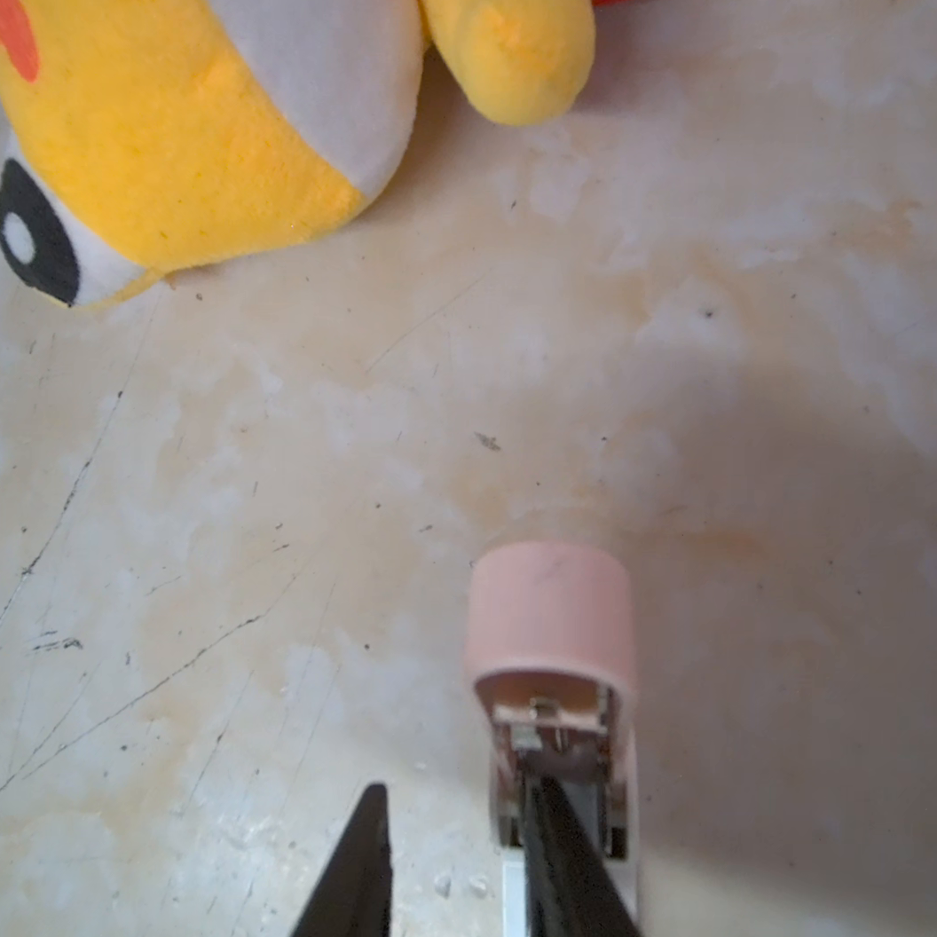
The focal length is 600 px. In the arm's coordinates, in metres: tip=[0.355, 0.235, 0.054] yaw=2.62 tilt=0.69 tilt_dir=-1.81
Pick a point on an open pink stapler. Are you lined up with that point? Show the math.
Open pink stapler: pixel (550, 610)
Spot straight below the gripper: (490, 757)
Offset right in the image ≈ 0.017 m
Offset up in the image ≈ 0.032 m
Image right, in the arm's axes = (cos(yaw), sin(yaw)) = (cos(2.62), sin(2.62)) = (-0.867, 0.498)
Image up, in the arm's axes = (-sin(yaw), cos(yaw)) = (-0.498, -0.867)
Move = offset right · image right + offset up · image up = 0.017 · (-0.867, 0.498) + 0.032 · (-0.498, -0.867) = (-0.031, -0.019) m
Target = tip + move = (0.355, 0.235) + (-0.031, -0.019) = (0.324, 0.216) m
Distance to move = √((-0.031)² + (-0.019)²) = 0.036 m
Lined up (within 0.02 m)? 0.036 ≥ 0.02, so no
